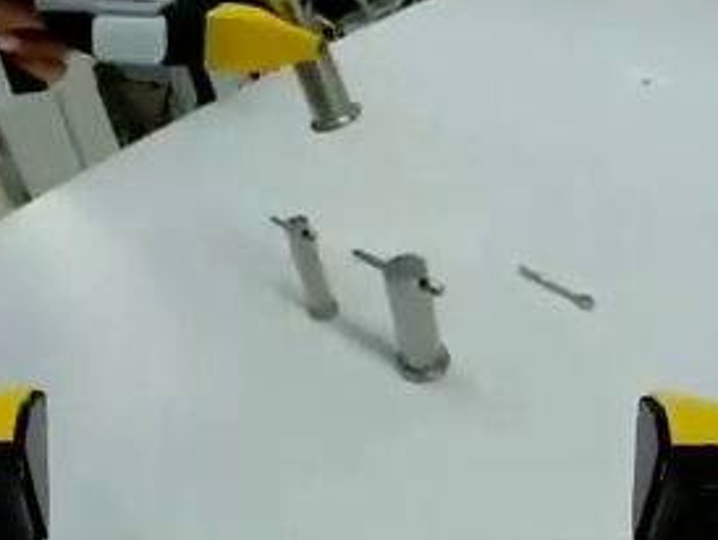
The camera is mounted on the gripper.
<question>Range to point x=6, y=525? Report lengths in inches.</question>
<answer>I'd say 3.6 inches.</answer>
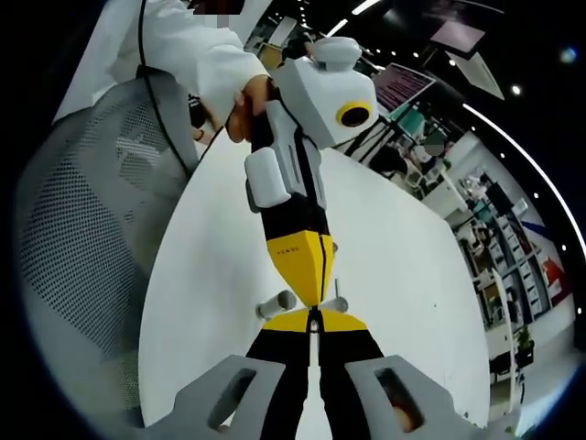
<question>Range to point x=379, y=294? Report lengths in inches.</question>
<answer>I'd say 12.6 inches.</answer>
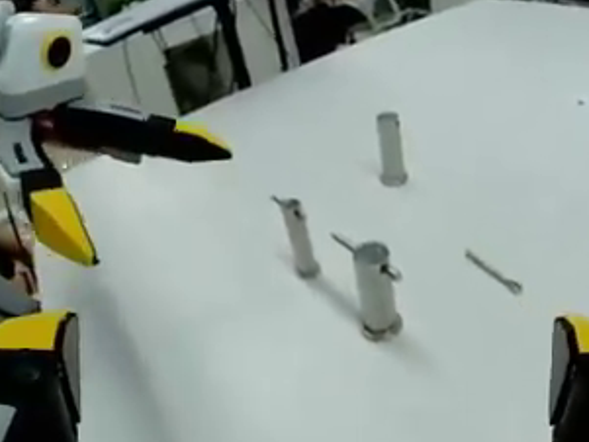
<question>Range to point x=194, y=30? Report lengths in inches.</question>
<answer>I'd say 73.8 inches.</answer>
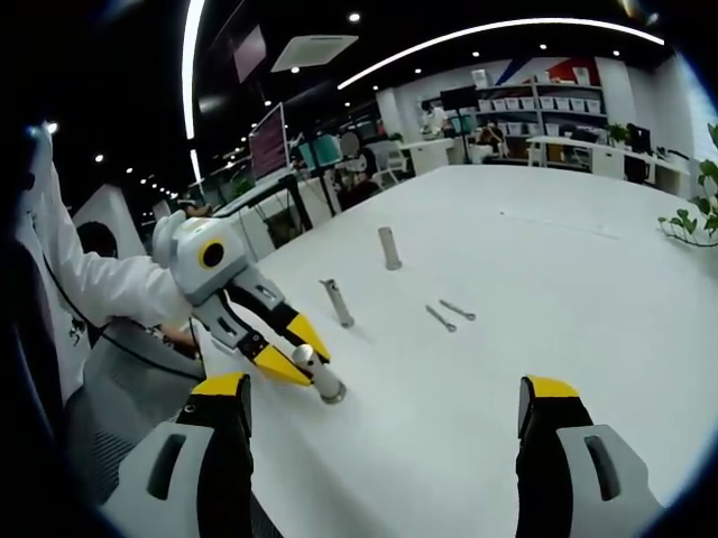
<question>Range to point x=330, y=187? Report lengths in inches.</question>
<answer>I'd say 84.9 inches.</answer>
